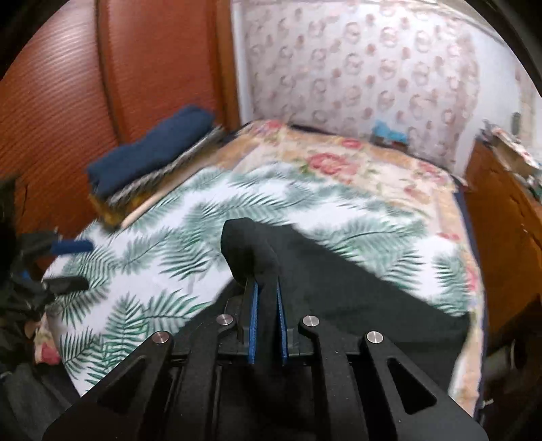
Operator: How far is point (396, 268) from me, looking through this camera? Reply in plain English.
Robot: It's about 0.7 feet away.
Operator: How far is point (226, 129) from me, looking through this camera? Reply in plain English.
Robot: It's about 4.3 feet away.
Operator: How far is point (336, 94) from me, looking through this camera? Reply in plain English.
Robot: It's about 5.1 feet away.
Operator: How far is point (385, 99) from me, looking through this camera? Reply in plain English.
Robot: It's about 4.4 feet away.
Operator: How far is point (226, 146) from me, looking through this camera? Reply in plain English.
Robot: It's about 3.5 feet away.
